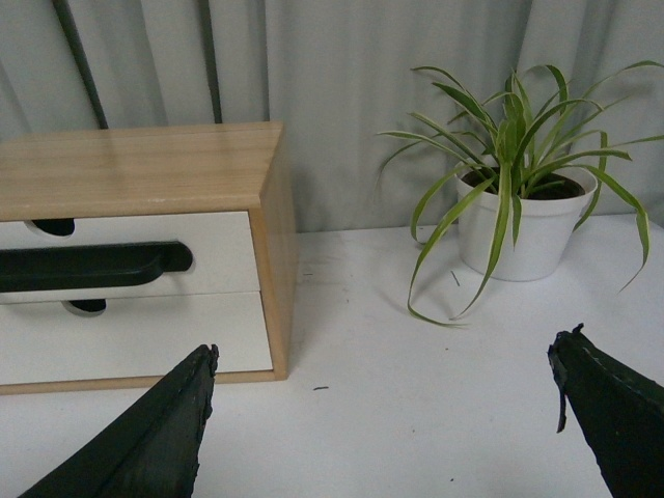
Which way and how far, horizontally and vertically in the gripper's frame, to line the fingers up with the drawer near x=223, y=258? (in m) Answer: left by 0.101 / down by 0.110
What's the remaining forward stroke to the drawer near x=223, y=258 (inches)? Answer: 8.9
